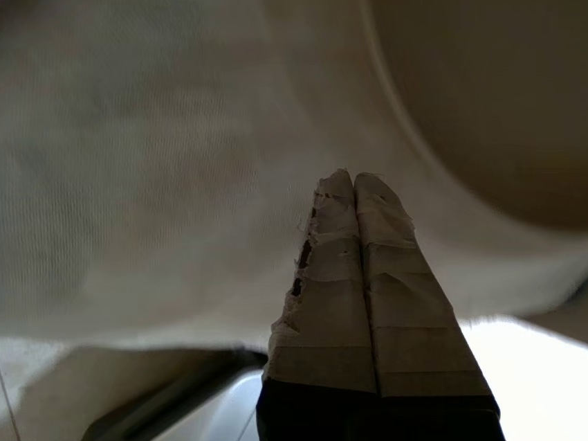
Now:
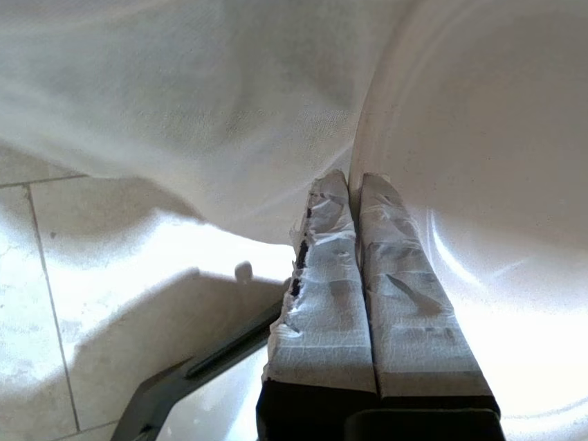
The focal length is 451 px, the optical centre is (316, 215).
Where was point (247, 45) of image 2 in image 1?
[66, 212]
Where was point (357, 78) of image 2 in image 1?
[221, 221]
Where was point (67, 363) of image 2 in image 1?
[11, 406]
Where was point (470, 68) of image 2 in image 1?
hidden
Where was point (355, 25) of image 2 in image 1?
[209, 168]
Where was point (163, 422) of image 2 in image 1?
out of view
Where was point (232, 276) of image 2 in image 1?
hidden
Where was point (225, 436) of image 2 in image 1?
out of view
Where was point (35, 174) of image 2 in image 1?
out of view
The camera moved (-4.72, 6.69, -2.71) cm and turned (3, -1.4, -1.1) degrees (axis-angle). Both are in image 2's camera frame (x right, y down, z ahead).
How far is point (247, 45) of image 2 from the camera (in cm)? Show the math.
Same point in image 1: (66, 212)
Lens distortion: small
With the camera's turn undone = (66, 212) rotated by (-3, 1.4, 1.1) degrees = (80, 231)
Disparity in y = 231 − 45 = 186 px
Pixels from centre = 231 − 215 = 16 px
Depth = (focal length × move down − pixels from centre × move ahead) / disparity = (451 × 6.69 − 16 × (-2.71)) / 186 = (3017.19 − (-43.36)) / 186 = 3060.55 / 186 = 16.5 cm
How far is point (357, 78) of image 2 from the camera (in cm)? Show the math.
Same point in image 1: (221, 221)
Lens distortion: small
With the camera's turn undone = (221, 221) rotated by (-3, 1.4, 1.1) degrees = (232, 243)
Disparity in y = 243 − 78 = 165 px
Pixels from centre = 243 − 215 = 28 px
Depth = (focal length × move down − pixels from centre × move ahead) / disparity = (451 × 6.69 − 28 × (-2.71)) / 165 = (3017.19 − (-75.88)) / 165 = 3093.07 / 165 = 18.7 cm
